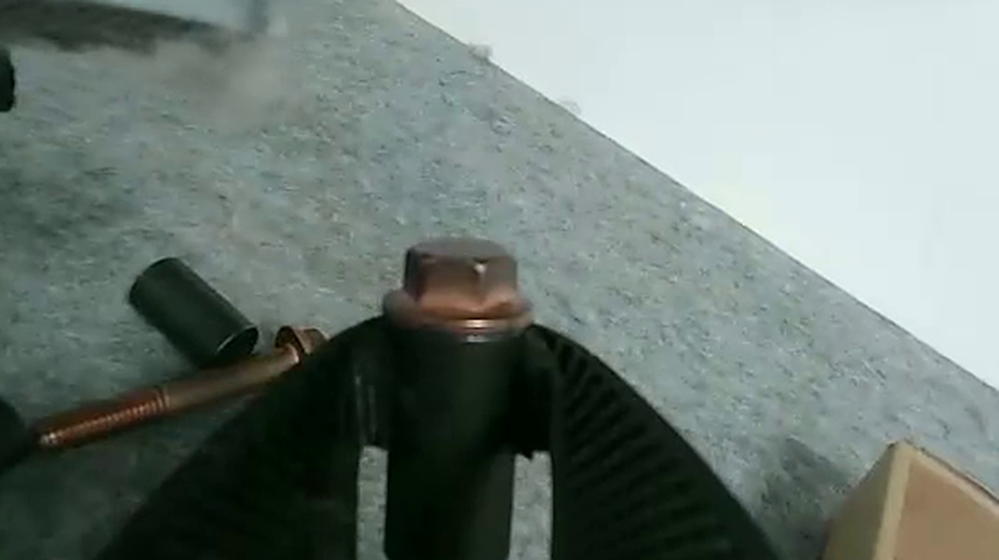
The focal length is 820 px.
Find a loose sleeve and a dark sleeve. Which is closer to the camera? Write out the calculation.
Loose sleeve: pixel (191, 311), depth: about 22.5 cm
Dark sleeve: pixel (448, 444), depth: about 11.2 cm
Comparison: 11.2 < 22.5
Closer to the camera: dark sleeve
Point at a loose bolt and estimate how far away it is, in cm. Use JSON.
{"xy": [173, 390], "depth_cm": 20.9}
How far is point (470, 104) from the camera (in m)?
0.431
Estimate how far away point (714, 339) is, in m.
0.344
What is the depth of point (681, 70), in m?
0.441
